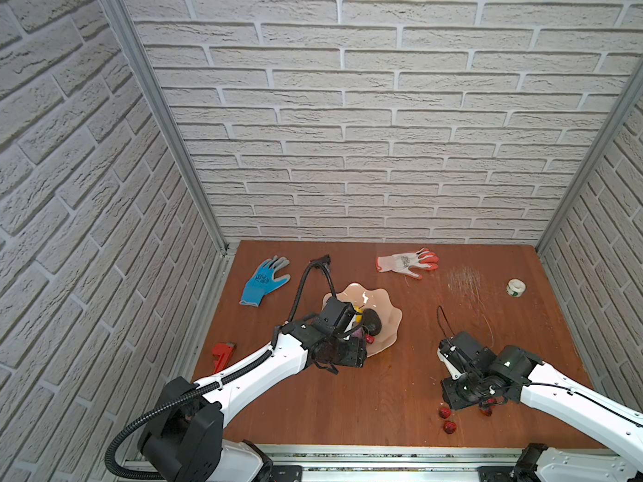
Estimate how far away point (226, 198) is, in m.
1.125
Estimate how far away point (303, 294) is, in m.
0.715
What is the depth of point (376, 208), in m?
1.159
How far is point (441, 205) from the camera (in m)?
1.160
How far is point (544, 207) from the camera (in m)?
1.163
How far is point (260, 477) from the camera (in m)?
0.652
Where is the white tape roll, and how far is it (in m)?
(516, 288), 1.101 m
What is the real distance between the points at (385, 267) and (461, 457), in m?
0.619
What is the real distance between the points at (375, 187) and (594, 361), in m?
0.858
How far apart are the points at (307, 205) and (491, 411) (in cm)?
84.7
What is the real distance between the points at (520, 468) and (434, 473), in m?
0.203
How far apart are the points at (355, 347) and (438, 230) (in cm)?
66.2
